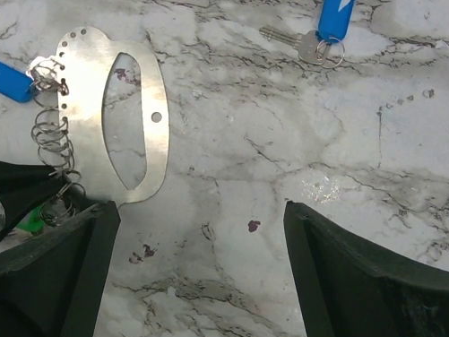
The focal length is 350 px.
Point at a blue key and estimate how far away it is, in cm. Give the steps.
Pixel: (4, 79)
Edge pixels: (1, 93), (13, 69)
Size in the image = √((13 - 1)² + (93 - 69)²) = 27 px
Actual size ≈ 2.1 cm
Distance = focal length · actual size / size in the image = 350 · 2.1 / 27 = 27.2 cm
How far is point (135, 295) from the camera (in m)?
0.26
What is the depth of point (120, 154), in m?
0.26
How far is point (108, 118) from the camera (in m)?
0.27
